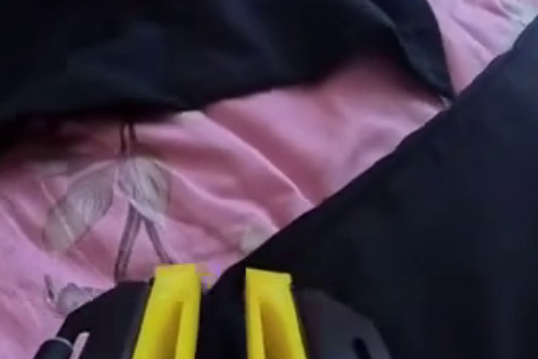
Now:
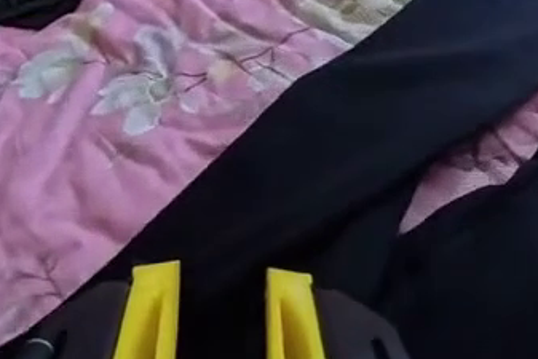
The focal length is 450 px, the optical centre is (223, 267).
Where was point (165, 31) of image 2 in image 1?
out of view
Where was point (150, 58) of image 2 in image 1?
out of view
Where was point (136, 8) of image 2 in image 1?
out of view
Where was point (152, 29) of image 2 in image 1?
out of view
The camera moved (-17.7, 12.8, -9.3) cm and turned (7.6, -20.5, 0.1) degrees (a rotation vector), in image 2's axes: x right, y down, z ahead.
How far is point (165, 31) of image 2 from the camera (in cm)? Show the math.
Match in image 1: out of view, so can't triangulate
Depth ~ 46.5 cm
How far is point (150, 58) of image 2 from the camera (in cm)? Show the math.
Match in image 1: out of view, so can't triangulate
Depth ~ 44.8 cm
